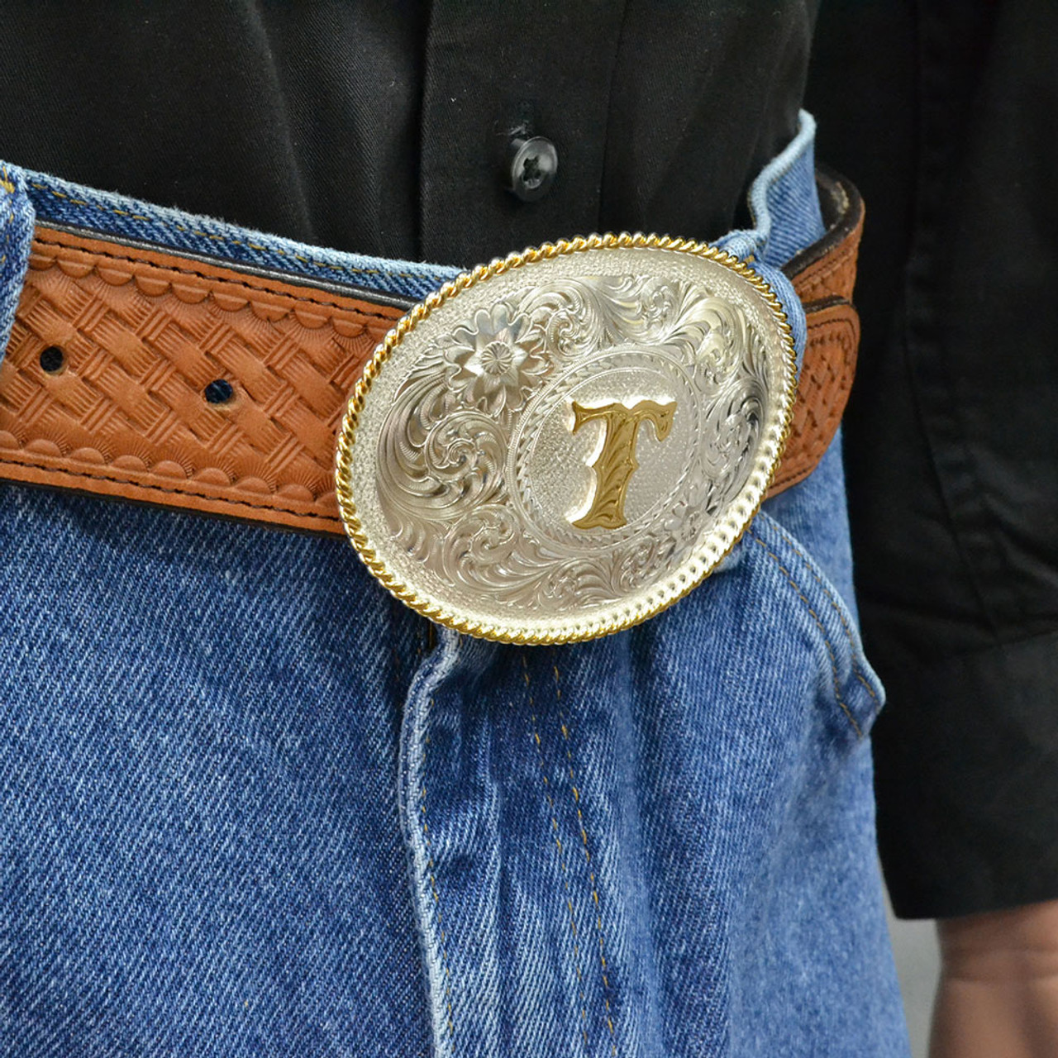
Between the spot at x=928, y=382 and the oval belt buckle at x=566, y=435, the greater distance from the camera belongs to the spot at x=928, y=382.
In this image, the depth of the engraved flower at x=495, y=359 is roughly 32.2 cm.
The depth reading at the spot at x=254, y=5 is 31.1 cm.
